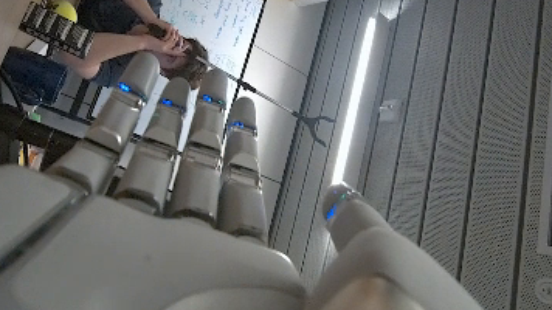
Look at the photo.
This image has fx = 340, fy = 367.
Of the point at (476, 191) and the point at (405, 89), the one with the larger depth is the point at (405, 89).
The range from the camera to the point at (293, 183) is 2.64 m.
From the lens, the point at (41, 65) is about 0.62 m away.
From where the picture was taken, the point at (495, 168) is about 1.46 m away.
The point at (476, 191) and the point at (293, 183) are 1.35 m apart.
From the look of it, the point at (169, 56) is 1.34 m from the camera.
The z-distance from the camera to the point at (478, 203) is 1.47 m.
